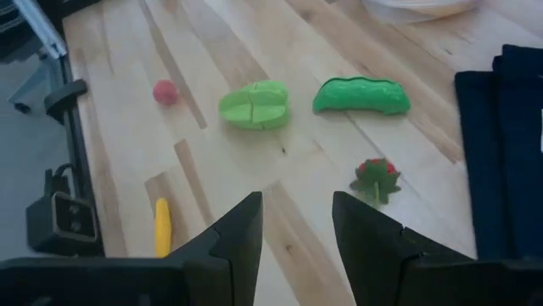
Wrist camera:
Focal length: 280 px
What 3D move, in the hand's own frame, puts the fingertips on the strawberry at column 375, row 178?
0.072 meters right, 0.042 meters down, 0.108 meters forward
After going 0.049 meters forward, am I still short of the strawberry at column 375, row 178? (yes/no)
yes
